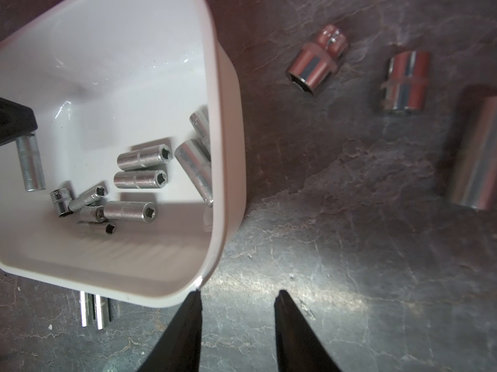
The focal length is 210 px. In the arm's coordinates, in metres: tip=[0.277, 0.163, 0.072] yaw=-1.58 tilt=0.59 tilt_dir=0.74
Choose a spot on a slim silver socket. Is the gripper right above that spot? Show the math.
Slim silver socket: at (30, 163)
Going straight down, the gripper lands at: (272, 257)
Offset right in the image ≈ -0.173 m
Offset up in the image ≈ 0.062 m
Image right, in the arm's axes = (cos(yaw), sin(yaw)) = (cos(-1.58), sin(-1.58)) = (-0.009, -1.000)
Image up, in the arm's axes = (-sin(yaw), cos(yaw)) = (1.000, -0.009)
Move = offset right × image right + offset up × image up = -0.173 × (-0.009, -1.000) + 0.062 × (1.000, -0.009) = (0.064, 0.172) m
Goal = tip + move = (0.277, 0.163) + (0.064, 0.172) = (0.341, 0.335) m
Distance to move = √(0.064² + 0.172²) = 0.184 m
Lined up (within 0.02 m)? 0.184 ≥ 0.02, so no
